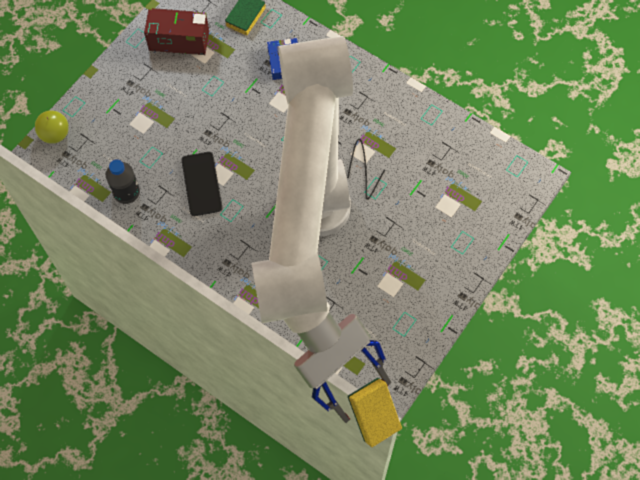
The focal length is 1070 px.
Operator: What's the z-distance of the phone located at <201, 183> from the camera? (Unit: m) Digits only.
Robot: 2.35
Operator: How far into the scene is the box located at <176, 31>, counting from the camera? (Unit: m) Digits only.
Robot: 2.42
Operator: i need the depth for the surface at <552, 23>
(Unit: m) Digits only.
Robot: 3.51
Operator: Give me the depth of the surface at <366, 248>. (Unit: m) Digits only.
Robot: 2.29
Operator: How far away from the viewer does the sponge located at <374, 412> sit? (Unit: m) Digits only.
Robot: 1.94
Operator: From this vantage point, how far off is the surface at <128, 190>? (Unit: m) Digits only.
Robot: 2.28
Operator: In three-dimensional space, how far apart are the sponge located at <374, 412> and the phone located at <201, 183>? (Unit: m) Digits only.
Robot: 0.69
